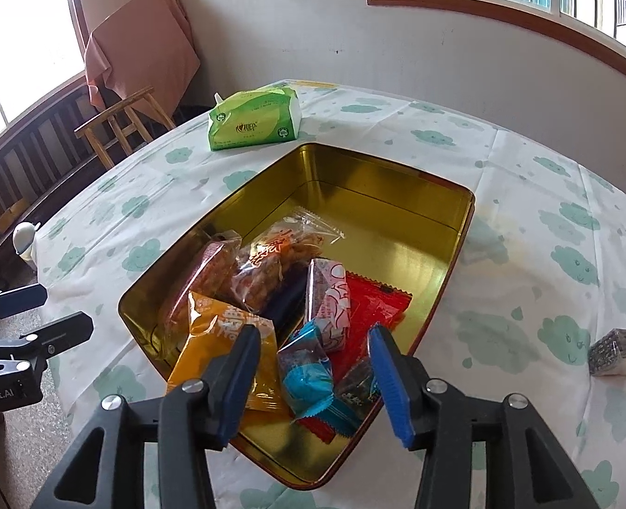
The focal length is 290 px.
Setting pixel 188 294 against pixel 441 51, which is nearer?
pixel 188 294

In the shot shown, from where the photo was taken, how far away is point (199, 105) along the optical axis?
2160mm

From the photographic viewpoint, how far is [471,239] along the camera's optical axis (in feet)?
0.767

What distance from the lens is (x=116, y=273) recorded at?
0.838ft

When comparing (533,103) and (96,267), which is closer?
(96,267)

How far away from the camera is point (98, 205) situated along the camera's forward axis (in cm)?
36.2

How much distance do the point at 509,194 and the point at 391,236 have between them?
17.0 centimetres

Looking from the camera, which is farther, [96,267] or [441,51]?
[441,51]

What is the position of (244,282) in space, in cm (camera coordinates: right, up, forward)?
(-4.5, -1.9, 18.4)

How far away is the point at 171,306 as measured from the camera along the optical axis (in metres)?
0.177

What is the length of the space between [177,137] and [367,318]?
1.648 feet

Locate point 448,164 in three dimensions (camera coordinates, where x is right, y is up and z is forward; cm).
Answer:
(17.0, 11.3, 31.6)

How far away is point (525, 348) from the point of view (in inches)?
6.26

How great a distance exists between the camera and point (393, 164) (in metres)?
0.236

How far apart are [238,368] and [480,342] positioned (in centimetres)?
17.0

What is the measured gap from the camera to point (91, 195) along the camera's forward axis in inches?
15.57

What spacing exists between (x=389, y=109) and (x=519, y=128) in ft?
2.555
